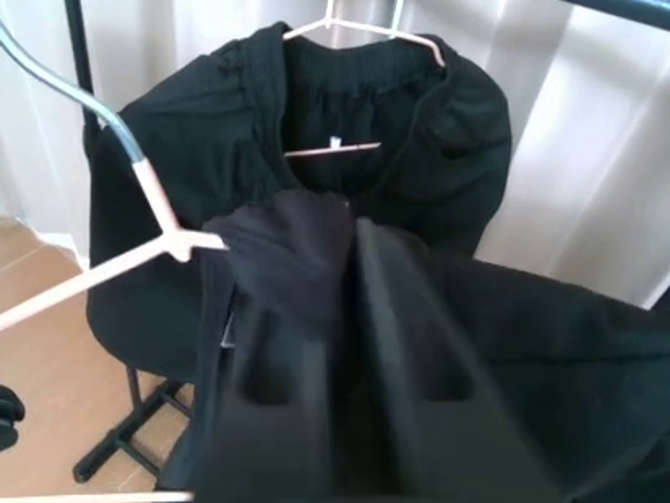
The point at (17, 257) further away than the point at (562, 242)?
yes
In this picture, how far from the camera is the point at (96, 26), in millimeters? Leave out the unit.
846
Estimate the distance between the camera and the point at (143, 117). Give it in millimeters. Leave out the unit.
448
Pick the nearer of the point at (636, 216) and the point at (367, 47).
point at (367, 47)
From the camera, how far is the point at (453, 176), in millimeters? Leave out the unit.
566
